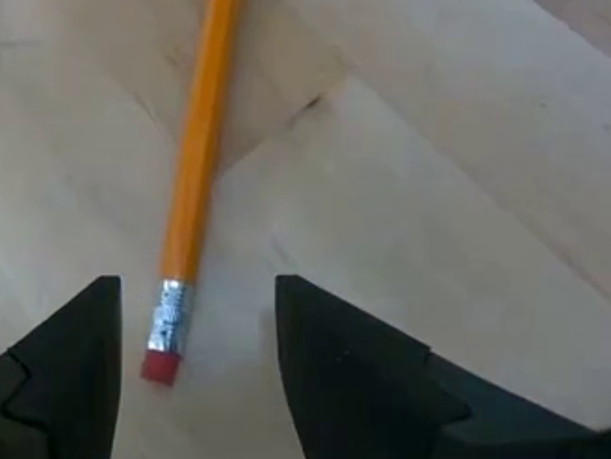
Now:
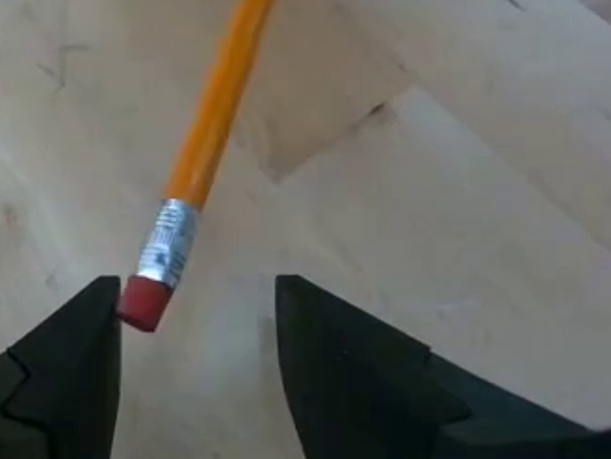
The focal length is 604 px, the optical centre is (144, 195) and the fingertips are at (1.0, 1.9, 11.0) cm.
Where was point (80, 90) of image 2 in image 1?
[16, 89]
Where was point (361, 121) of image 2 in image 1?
[297, 115]
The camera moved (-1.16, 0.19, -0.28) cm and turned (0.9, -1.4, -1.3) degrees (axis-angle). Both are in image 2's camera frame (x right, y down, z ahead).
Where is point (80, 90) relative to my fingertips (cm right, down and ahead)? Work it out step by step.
Match in image 1: (16, 89)
Lens distortion: small
Without the rotation = (16, 89) rotated by (-0.9, 1.4, 1.3) degrees = (34, 97)
Parallax in x = 34 − 80 = -46 px
Pixels from centre = 34 − 144 = -110 px
Depth = (focal length × move right − pixels from centre × move ahead) ÷ parallax = (604 × (-1.16) − (-110) × (-0.28)) ÷ (-46) = (-700.64 − 30.8) ÷ (-46) = -731.44 ÷ (-46) = 15.9 cm
Right of the camera = (x − centre x) × depth ÷ focal length = (80 − 144) × 15.9 ÷ 604 = -1.7 cm
Down from the camera = (y − centre y) × depth ÷ focal length = (90 − 195) × 15.9 ÷ 604 = -2.8 cm
Offset = (right, down, depth) − fingertips = (-1.7, -2.8, 15.9) − (1.0, 1.9, 11.0) = (-2.7, -4.7, 4.9) cm
Would the fingertips close on that exact spot? no
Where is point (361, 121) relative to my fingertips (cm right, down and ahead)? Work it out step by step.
Match in image 1: (297, 115)
Lens distortion: small
Without the rotation = (297, 115) rotated by (-0.9, 1.4, 1.3) degrees = (314, 128)
Parallax in x = 314 − 361 = -47 px
Pixels from centre = 314 − 144 = 170 px
Depth = (focal length × move right − pixels from centre × move ahead) ÷ parallax = (604 × (-1.16) − 170 × (-0.28)) ÷ (-47) = (-700.64 − (-47.6)) ÷ (-47) = -653.04 ÷ (-47) = 13.9 cm
Right of the camera = (x − centre x) × depth ÷ focal length = (361 − 144) × 13.9 ÷ 604 = 5.0 cm
Down from the camera = (y − centre y) × depth ÷ focal length = (121 − 195) × 13.9 ÷ 604 = -1.7 cm
Offset = (right, down, depth) − fingertips = (5.0, -1.7, 13.9) − (1.0, 1.9, 11.0) = (4.0, -3.6, 2.9) cm
Would the fingertips close on that exact spot? no
